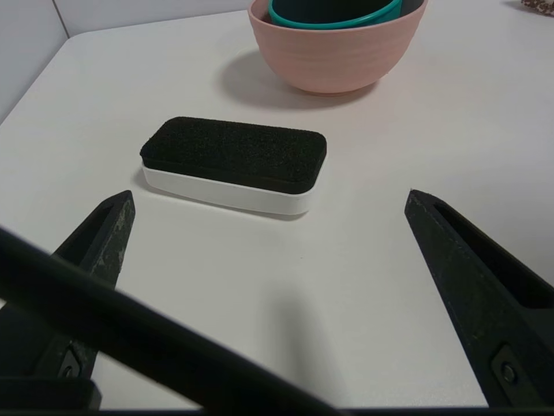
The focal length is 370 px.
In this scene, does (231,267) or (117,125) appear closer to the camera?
(231,267)

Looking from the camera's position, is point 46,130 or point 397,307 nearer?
point 397,307

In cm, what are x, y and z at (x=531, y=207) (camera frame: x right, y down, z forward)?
(15.4, 0.0, 24.0)

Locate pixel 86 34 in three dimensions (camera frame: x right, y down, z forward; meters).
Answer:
(-0.287, -0.261, 0.534)

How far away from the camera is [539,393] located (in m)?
0.073

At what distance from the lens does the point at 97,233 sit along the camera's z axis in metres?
0.091

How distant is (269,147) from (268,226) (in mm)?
52

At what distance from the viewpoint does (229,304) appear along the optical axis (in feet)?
0.654

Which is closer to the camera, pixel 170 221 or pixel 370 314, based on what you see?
pixel 370 314

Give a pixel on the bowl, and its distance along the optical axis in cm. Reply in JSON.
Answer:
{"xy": [333, 60], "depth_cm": 29.2}

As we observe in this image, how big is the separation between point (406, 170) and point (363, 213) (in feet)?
0.180

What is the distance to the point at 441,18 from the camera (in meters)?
0.472

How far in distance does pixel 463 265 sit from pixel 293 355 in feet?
0.349

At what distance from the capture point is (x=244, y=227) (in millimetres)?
239

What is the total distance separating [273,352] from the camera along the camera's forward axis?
180 mm

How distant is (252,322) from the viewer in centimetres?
19.1

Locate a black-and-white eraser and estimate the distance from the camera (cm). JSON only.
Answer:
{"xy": [235, 162], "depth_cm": 23.8}

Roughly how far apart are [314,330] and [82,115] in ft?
1.033

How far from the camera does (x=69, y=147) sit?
1.045 ft
